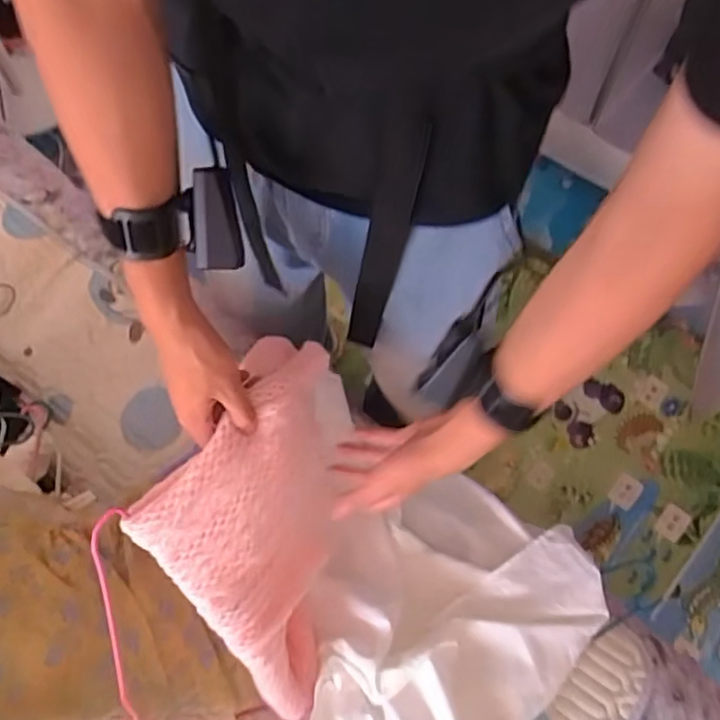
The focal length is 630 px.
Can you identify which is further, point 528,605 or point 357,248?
point 528,605

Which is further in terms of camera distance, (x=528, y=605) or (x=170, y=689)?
(x=528, y=605)

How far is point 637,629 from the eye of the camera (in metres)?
0.746

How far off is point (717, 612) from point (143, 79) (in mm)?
1231

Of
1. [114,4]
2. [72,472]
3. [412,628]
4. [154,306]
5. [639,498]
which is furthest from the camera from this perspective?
[639,498]

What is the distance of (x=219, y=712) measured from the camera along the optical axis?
0.633 m

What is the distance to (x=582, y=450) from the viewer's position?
126.0 centimetres

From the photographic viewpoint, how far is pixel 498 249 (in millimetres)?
549

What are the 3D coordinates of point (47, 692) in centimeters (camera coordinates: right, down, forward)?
(-28.0, 29.9, 53.6)

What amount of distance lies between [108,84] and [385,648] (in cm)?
57.6

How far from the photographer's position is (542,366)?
1.417 ft

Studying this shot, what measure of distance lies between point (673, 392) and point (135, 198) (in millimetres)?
1188

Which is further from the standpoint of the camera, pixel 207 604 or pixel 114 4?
pixel 207 604

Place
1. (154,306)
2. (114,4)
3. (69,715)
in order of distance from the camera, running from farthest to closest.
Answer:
(69,715)
(154,306)
(114,4)

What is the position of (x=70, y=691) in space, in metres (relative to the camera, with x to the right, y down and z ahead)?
(-0.265, 0.304, 0.546)

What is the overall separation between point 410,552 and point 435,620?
8.5 centimetres

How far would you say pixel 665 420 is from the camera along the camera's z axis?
127.1cm

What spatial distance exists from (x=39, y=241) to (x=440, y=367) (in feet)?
2.460

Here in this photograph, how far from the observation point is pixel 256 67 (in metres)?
0.465

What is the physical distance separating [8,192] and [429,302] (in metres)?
0.744

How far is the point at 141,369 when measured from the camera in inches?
34.98

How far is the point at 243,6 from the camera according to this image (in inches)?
15.89

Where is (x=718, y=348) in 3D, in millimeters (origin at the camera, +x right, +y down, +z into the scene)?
(639, -15, 1128)
